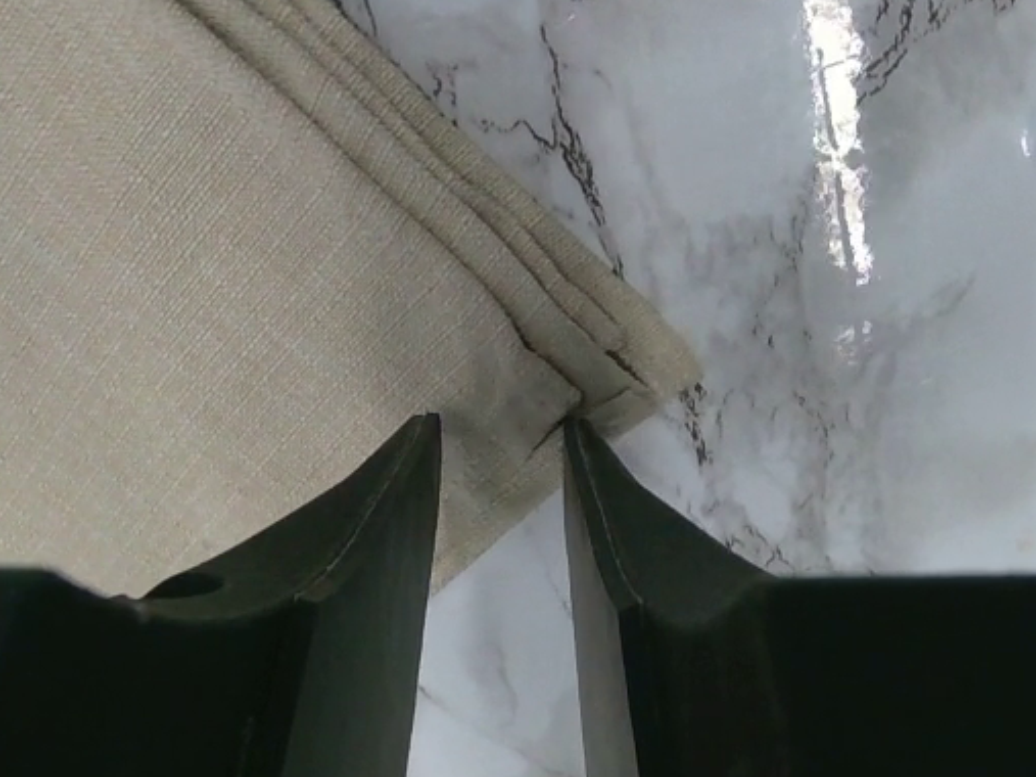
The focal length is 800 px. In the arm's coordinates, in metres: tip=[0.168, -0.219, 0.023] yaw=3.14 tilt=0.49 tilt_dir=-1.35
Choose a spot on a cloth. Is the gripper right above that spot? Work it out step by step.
Cloth: pixel (191, 248)
Going straight down, the gripper lands at: (507, 414)
Gap right in the image ≈ -0.058 m
Gap up in the image ≈ 0.033 m
Image right, in the arm's axes = (cos(yaw), sin(yaw)) = (cos(3.14), sin(3.14)) = (-1.000, 0.002)
Image up, in the arm's axes = (-sin(yaw), cos(yaw)) = (-0.002, -1.000)
Move = gap right * image right + gap up * image up = -0.058 * (-1.000, 0.002) + 0.033 * (-0.002, -1.000) = (0.058, -0.033) m
New position = tip + move = (0.168, -0.219) + (0.058, -0.033) = (0.226, -0.252) m
Length of the move = sqrt(0.058^2 + (-0.033)^2) = 0.067 m
Lined up (within 0.02 m)? 0.067 >= 0.02, so no
